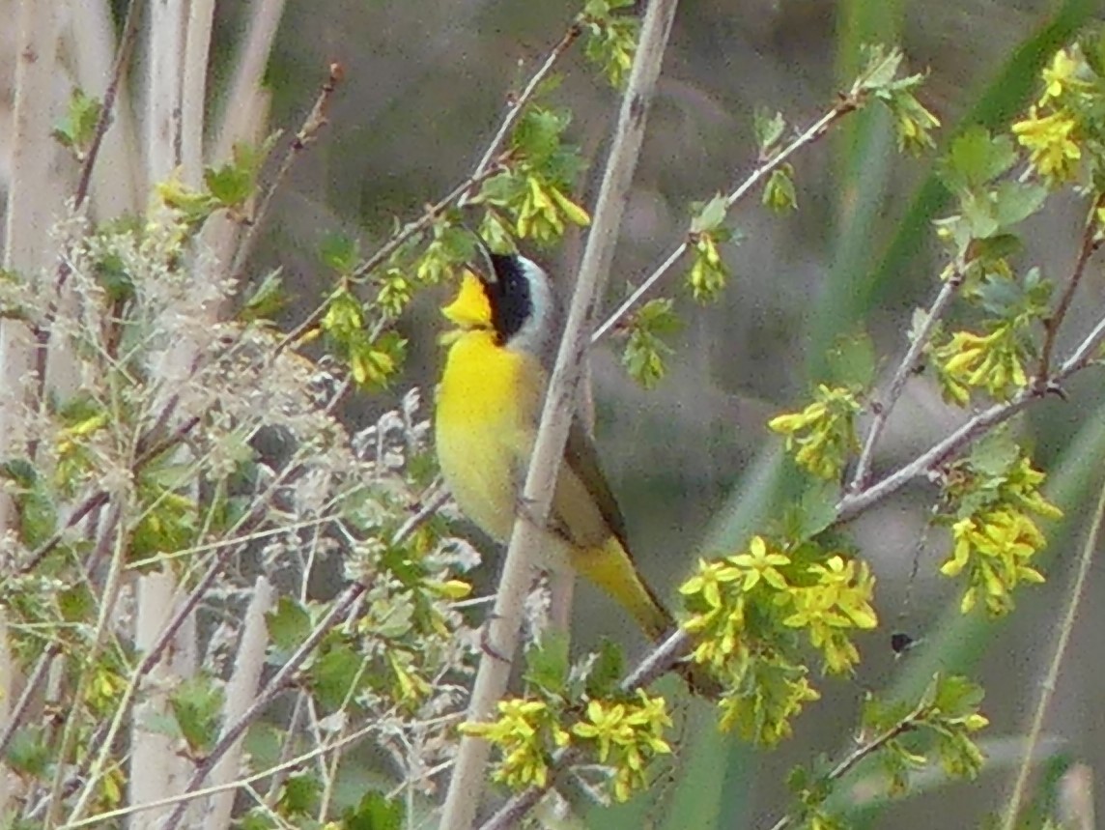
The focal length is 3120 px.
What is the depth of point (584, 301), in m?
0.790
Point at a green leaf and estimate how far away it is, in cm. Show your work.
Position in the image: (198, 711)
Endpoints: (194, 676), (201, 752)
Size in pixels = √((201 − 194)² + (752 − 676)²) = 76 px
Physical size ≈ 1.9 cm
Distance from the camera = focal length × physical size ÷ size in pixels = 3120 × 1.9 ÷ 76 = 78.0 cm
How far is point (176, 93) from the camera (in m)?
0.958
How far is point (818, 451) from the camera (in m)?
0.784
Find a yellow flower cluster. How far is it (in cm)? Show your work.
Position in the image: (770, 622)
Endpoints: (722, 724), (826, 554)
Size in pixels = √((826 − 722)² + (724 − 554)²) = 199 px
Physical size ≈ 4.8 cm
Distance from the camera = focal length × physical size ÷ size in pixels = 3120 × 4.8 ÷ 199 = 75.3 cm
